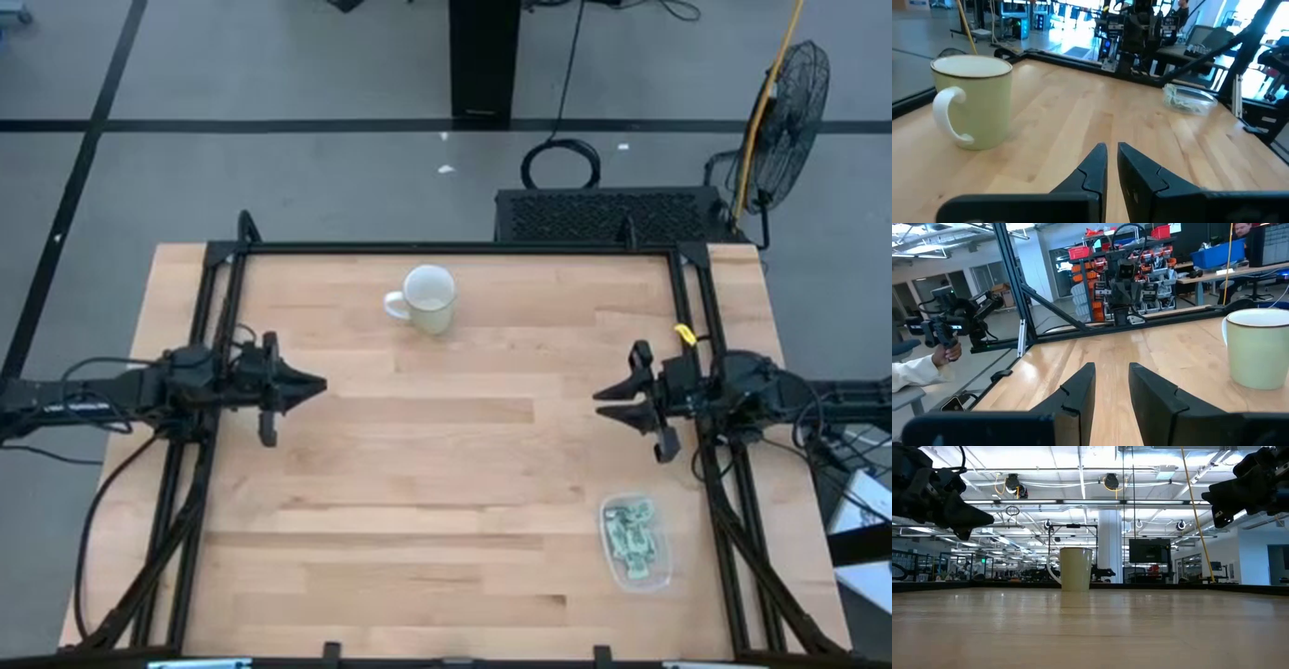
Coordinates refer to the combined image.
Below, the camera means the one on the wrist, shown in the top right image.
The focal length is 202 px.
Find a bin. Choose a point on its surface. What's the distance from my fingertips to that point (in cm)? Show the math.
Where the fingertips would meet: at (1110, 148), depth ~ 11.0 cm
Bin: at (1190, 98), depth ~ 58.8 cm
Forward = object depth - fingertip depth = 58.8 - 11.0 = 47.8 cm
Right of the fingertips ~ 28.0 cm
Down from the fingertips ~ -6.3 cm
Total distance = sqrt(forward**2 + right**2 + down**2) = sqrt(47.8**2 + 28.0**2 + (-6.3)**2) = 55.8 cm
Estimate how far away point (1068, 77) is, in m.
0.68
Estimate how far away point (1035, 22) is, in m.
5.16
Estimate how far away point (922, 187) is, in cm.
23.8
